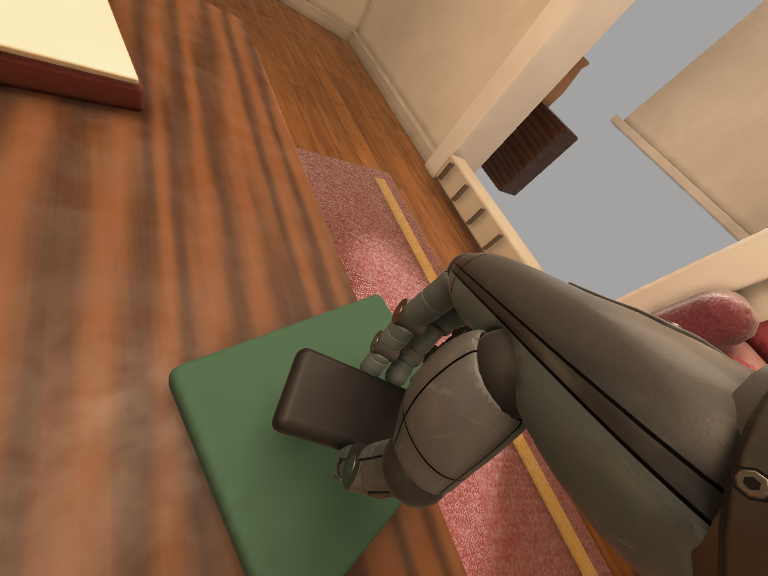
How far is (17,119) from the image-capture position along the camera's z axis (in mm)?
259

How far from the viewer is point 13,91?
0.27 metres

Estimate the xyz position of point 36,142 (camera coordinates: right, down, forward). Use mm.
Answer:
(-311, -130, 257)

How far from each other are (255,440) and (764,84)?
9.771 feet

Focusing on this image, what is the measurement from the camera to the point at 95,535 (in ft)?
0.53

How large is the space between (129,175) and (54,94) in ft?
0.36

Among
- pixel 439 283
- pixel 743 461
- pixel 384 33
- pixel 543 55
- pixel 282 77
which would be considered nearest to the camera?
pixel 743 461

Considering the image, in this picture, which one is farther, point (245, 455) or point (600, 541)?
point (600, 541)

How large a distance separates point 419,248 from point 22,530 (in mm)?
1261

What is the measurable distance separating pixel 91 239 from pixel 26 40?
0.20 metres

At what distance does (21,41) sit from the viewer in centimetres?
25.5

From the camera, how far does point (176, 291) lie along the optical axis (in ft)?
0.83

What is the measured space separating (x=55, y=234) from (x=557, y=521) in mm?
1297

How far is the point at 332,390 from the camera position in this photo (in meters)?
0.17

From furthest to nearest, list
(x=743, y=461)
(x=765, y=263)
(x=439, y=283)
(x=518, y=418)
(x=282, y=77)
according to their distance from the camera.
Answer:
(x=282, y=77) > (x=765, y=263) > (x=439, y=283) > (x=518, y=418) > (x=743, y=461)

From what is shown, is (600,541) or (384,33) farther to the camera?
(384,33)

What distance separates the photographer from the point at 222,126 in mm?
401

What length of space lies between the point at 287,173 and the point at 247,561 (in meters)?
0.42

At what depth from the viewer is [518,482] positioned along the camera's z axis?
2.967 feet

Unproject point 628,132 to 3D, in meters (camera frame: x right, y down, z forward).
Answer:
(1.760, -1.119, 2.065)

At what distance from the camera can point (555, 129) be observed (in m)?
2.24

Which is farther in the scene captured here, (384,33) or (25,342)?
(384,33)

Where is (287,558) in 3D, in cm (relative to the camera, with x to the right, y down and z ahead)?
(-6.0, 16.7, 17.8)
